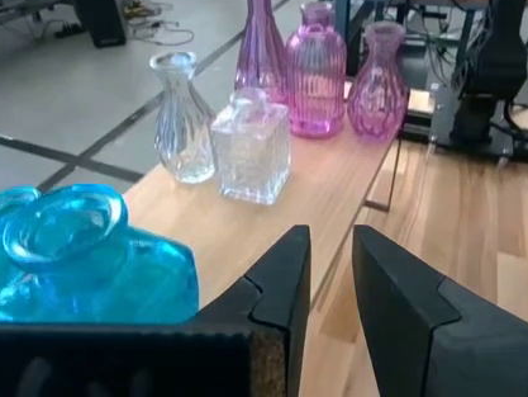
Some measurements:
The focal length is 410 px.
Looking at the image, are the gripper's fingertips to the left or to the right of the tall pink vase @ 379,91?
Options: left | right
left
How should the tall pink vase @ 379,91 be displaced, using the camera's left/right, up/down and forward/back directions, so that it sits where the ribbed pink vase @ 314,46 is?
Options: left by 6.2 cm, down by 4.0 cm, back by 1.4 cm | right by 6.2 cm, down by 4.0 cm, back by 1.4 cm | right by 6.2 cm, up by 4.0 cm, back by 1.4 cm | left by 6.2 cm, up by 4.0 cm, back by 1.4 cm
left by 6.2 cm, up by 4.0 cm, back by 1.4 cm
